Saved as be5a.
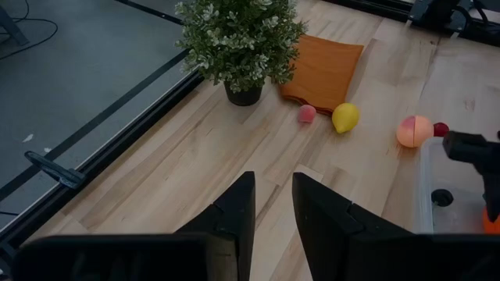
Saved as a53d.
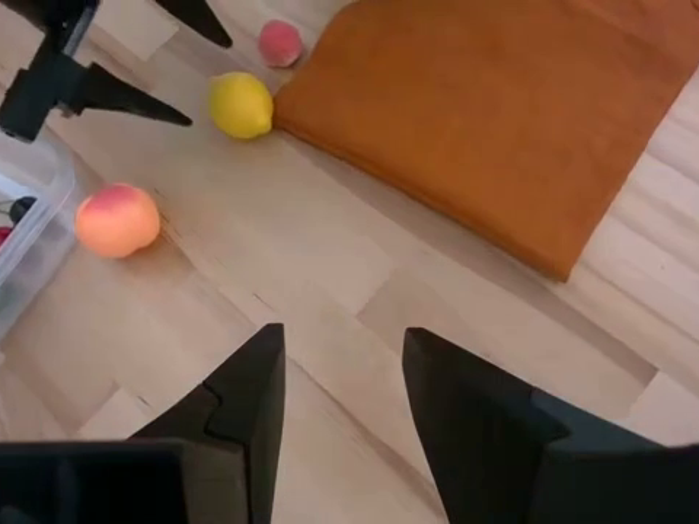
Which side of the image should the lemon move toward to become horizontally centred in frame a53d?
right
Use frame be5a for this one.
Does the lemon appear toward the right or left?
right
